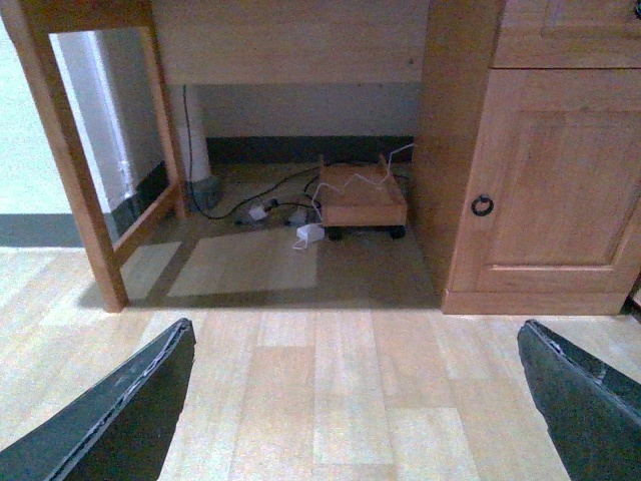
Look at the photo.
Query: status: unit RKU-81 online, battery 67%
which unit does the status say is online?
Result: RKU-81
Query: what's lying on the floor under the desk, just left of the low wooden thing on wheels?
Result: cables and plugs
Query: Length of the straight line joining point (450,298) and the cupboard door at (546,180)? No need to be exact.
Result: 13 in
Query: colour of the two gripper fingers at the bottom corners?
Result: black
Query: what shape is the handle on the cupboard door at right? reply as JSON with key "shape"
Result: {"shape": "ring"}
